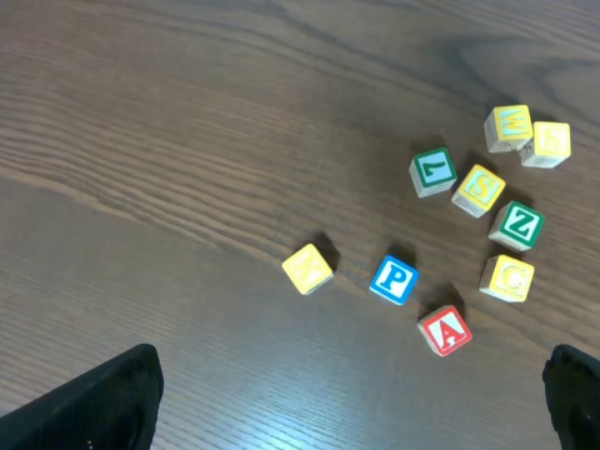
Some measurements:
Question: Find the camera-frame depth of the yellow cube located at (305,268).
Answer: approximately 0.327 meters

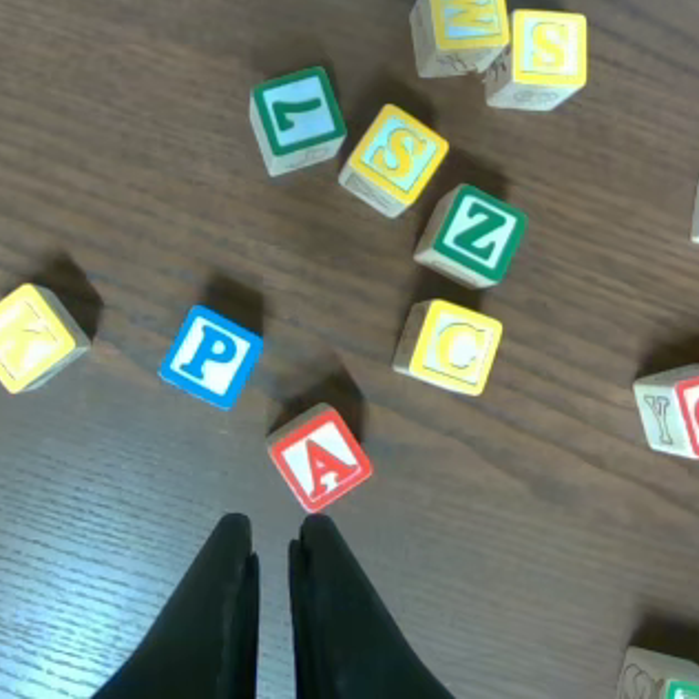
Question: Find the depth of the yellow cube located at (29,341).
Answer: approximately 0.265 meters

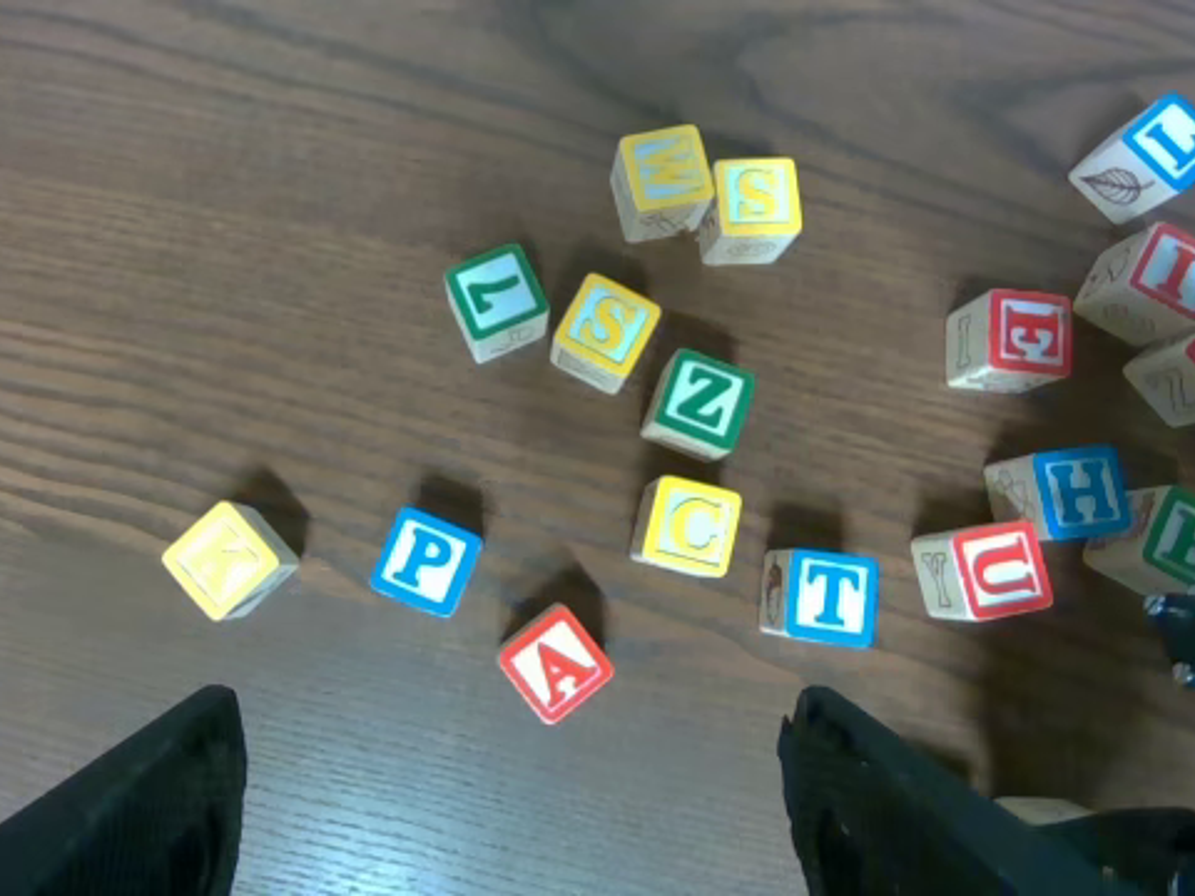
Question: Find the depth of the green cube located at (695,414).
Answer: approximately 0.286 meters

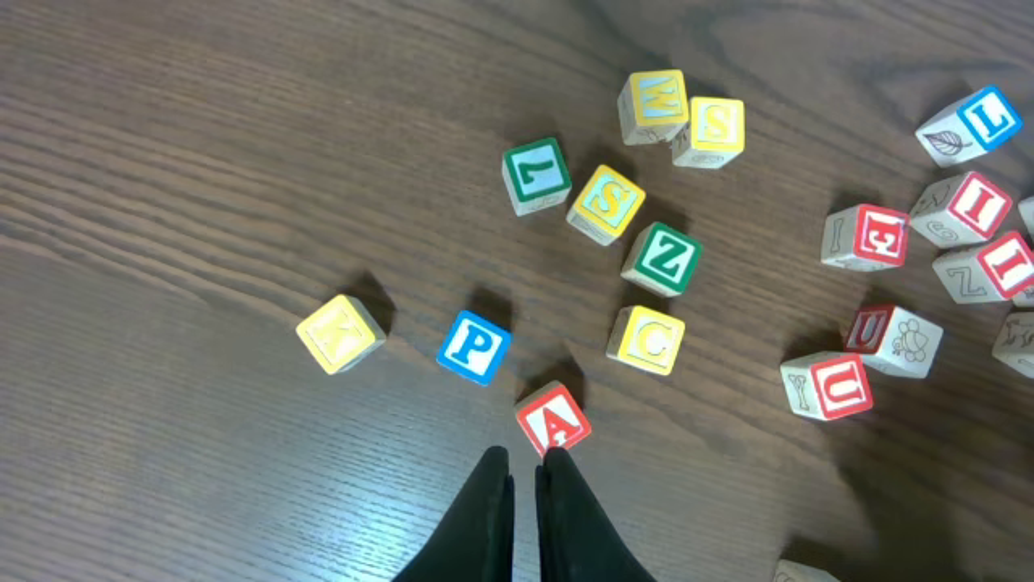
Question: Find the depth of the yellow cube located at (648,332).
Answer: approximately 0.276 meters

